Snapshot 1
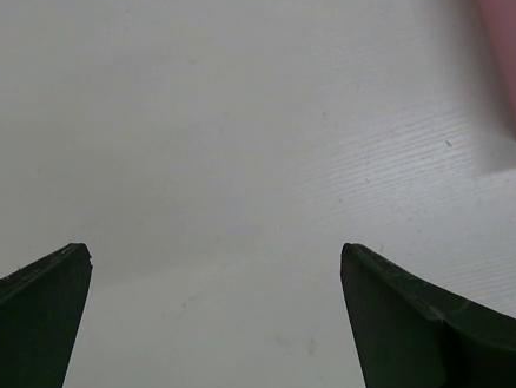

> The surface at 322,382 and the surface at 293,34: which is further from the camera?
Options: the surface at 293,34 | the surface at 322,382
the surface at 293,34
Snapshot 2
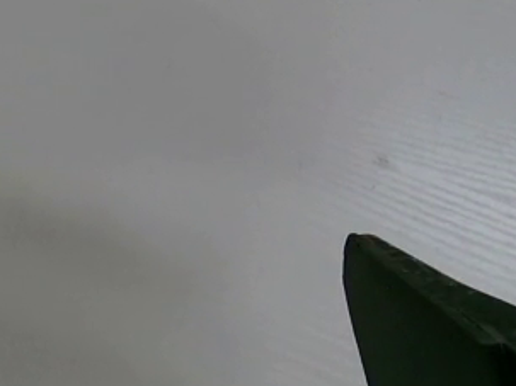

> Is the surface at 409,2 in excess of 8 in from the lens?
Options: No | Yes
Yes
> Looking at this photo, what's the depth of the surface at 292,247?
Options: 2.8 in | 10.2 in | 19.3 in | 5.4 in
10.2 in
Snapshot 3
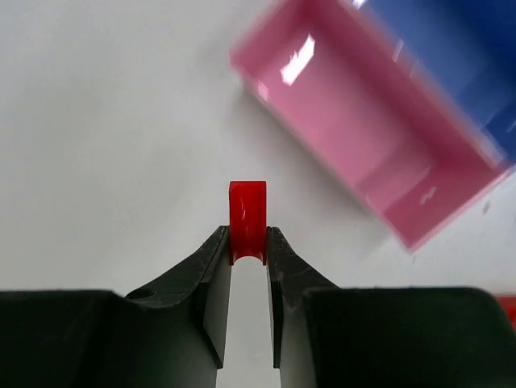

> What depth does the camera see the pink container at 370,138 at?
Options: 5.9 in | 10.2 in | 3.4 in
10.2 in
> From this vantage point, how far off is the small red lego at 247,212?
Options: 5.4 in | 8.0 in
5.4 in
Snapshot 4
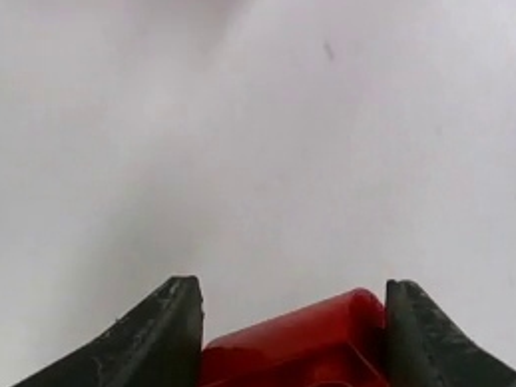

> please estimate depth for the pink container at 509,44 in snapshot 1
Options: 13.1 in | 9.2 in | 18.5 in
13.1 in
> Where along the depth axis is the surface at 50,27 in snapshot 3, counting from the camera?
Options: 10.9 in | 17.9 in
10.9 in
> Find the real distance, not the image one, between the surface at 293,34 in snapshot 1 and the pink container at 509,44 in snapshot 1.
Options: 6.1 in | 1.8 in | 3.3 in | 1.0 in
6.1 in
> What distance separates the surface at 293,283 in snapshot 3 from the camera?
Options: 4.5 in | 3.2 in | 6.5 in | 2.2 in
3.2 in
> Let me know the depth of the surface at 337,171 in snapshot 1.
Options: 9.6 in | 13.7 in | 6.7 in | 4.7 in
13.7 in
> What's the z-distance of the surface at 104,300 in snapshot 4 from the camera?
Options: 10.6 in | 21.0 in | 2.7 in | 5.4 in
10.6 in
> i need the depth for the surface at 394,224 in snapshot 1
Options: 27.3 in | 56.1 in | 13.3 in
13.3 in
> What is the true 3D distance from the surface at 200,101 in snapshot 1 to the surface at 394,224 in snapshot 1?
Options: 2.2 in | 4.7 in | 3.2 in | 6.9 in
6.9 in
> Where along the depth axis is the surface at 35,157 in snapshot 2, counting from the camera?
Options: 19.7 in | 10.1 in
10.1 in
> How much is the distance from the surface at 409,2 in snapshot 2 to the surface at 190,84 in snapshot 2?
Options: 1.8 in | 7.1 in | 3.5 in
3.5 in
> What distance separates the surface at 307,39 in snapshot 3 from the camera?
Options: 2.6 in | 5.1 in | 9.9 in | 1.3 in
9.9 in
